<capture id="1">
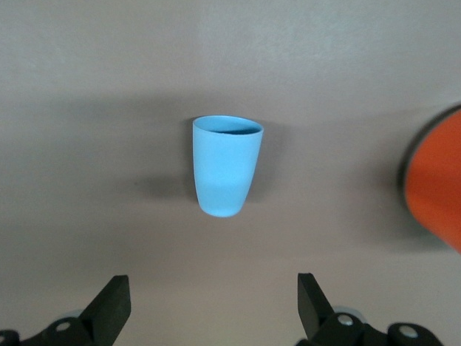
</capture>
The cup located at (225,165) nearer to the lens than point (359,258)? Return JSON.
{"value": true}
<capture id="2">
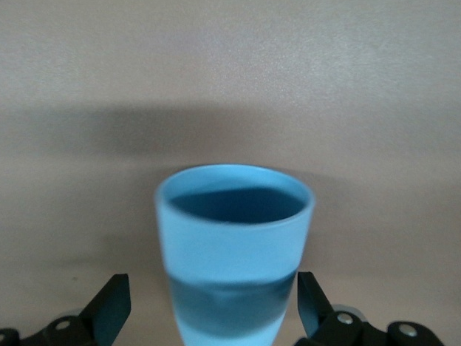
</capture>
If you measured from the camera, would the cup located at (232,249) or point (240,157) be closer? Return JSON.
{"value": "cup located at (232,249)"}
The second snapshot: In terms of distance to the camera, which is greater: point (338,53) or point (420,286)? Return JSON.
{"value": "point (420,286)"}
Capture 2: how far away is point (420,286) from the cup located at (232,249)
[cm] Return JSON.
{"value_cm": 15.0}
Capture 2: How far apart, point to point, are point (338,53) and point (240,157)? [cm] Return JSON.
{"value_cm": 7.8}
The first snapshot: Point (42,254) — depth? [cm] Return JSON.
{"value_cm": 41.1}
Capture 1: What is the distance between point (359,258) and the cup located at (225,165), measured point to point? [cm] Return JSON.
{"value_cm": 26.1}
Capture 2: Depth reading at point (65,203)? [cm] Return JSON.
{"value_cm": 18.0}
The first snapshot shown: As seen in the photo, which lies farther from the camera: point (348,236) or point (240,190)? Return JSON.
{"value": "point (348,236)"}
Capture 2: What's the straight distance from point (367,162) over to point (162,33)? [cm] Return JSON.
{"value_cm": 13.7}
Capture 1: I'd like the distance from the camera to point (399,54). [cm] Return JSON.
{"value_cm": 31.7}
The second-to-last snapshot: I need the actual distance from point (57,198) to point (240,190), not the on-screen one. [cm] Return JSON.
{"value_cm": 25.1}
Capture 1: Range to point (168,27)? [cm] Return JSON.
{"value_cm": 30.9}
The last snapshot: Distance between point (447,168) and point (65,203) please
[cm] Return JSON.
{"value_cm": 23.6}
